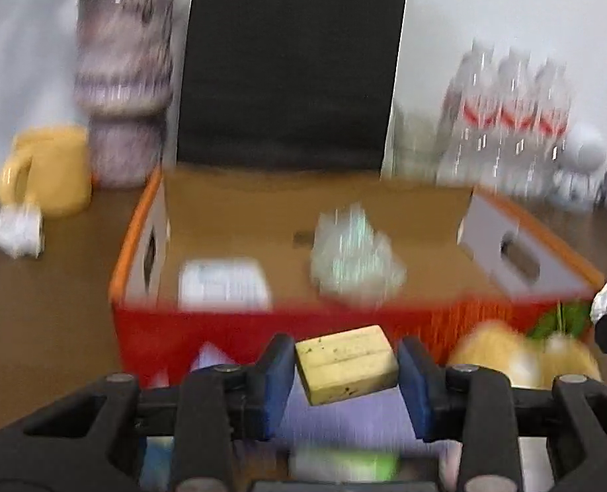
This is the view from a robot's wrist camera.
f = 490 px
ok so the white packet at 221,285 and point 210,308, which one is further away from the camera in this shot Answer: The white packet at 221,285, I'd say.
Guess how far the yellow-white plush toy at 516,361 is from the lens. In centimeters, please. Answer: I'd estimate 25.4 cm.
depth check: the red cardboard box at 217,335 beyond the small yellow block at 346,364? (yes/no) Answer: yes
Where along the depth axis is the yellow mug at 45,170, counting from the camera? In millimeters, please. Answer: It's roughly 485 mm from the lens.
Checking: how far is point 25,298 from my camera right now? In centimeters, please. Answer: That's 36.2 cm.
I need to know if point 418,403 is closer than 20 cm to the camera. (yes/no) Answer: yes
